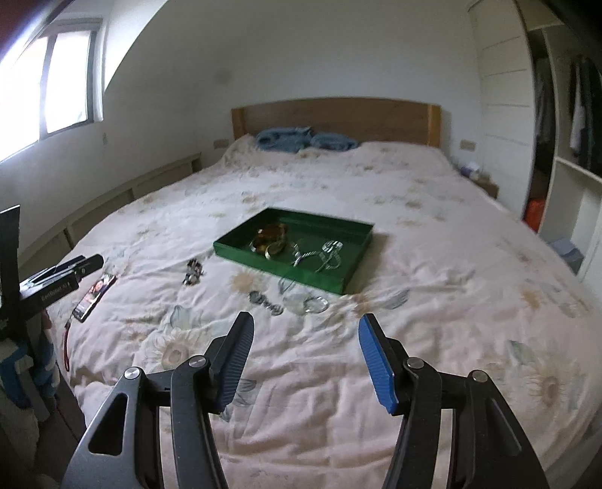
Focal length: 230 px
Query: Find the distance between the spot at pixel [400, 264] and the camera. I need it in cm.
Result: Approximately 42.5 cm
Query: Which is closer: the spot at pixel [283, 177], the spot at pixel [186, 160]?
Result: The spot at pixel [283, 177]
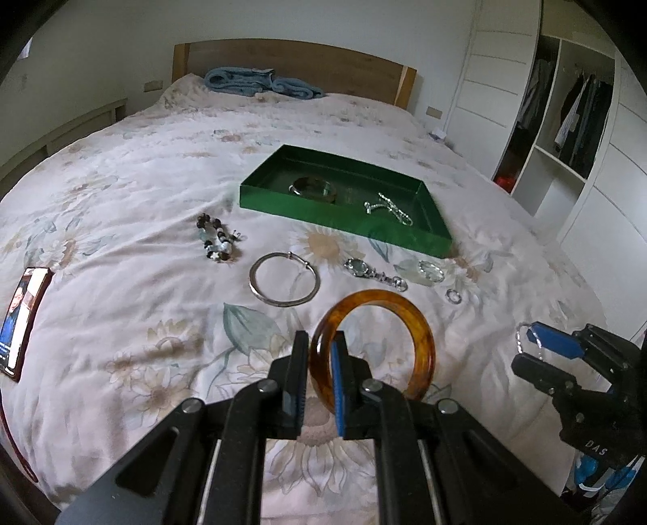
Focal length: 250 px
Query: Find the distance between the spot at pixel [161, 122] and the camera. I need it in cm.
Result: Approximately 70.0 cm
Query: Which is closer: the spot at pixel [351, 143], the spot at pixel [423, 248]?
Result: The spot at pixel [423, 248]
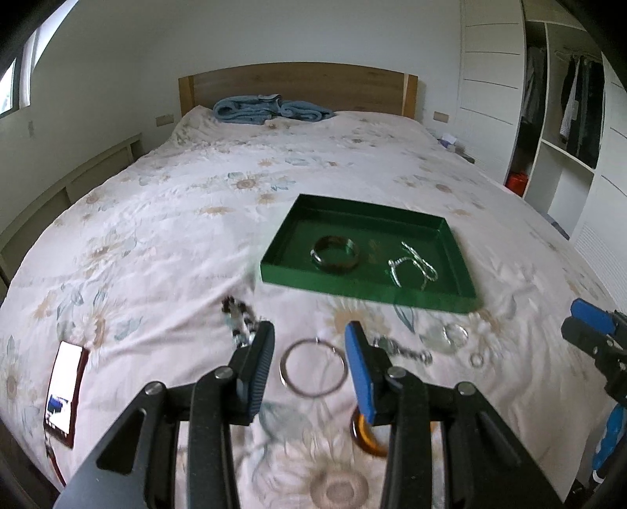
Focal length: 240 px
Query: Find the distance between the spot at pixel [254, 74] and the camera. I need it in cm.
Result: Approximately 129.8 cm
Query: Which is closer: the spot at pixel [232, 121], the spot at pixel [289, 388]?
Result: The spot at pixel [289, 388]
